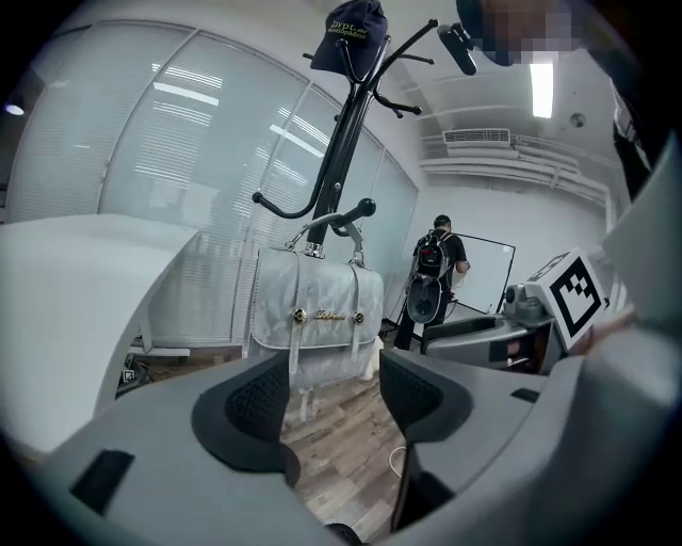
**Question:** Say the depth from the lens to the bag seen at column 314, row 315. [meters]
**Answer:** ~0.188 m.

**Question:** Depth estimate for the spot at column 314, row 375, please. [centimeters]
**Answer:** ~20.4 cm.

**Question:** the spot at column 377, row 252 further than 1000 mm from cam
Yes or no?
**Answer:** Yes.

